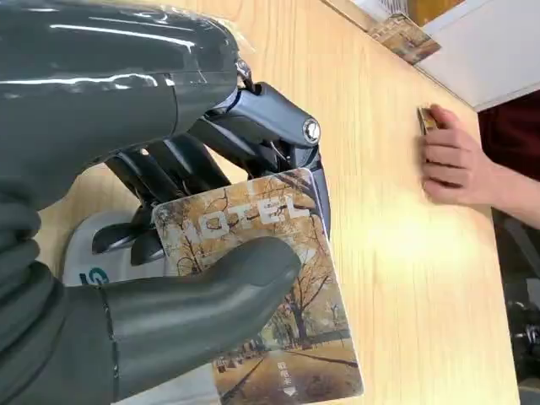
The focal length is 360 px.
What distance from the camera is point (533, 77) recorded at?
1.395ft

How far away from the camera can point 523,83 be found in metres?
0.441

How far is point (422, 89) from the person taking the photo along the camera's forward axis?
1.433ft

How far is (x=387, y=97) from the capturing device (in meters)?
0.386

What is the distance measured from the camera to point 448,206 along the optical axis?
0.420 m

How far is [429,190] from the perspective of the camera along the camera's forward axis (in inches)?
15.56

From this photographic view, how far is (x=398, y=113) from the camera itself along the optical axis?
1.287ft
